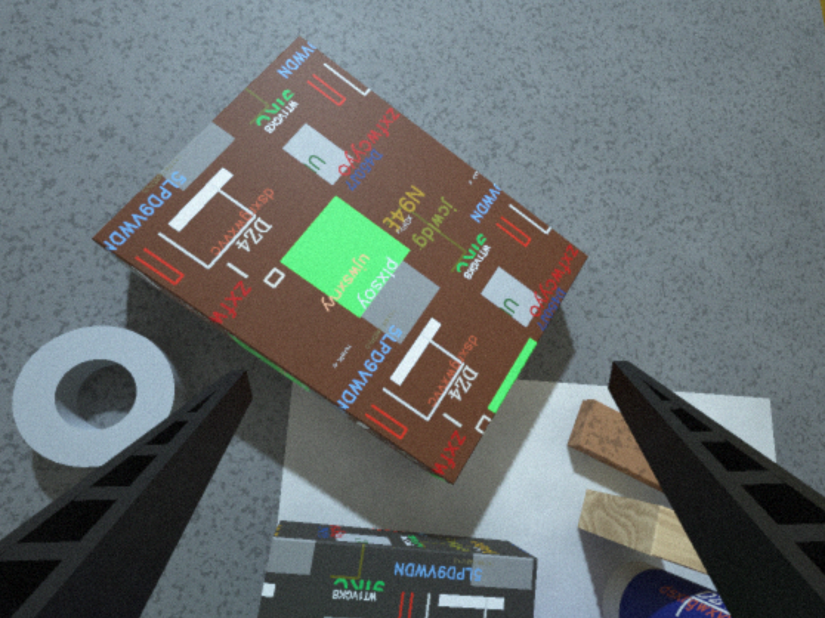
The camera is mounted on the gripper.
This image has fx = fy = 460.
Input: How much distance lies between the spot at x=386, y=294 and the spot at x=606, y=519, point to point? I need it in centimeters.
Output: Approx. 17 cm
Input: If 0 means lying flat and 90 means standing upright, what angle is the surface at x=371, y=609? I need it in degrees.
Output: Approx. 0°
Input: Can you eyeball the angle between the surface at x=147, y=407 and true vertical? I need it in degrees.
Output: Approx. 90°
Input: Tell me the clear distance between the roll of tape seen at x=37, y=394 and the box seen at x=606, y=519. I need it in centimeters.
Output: Approx. 22 cm
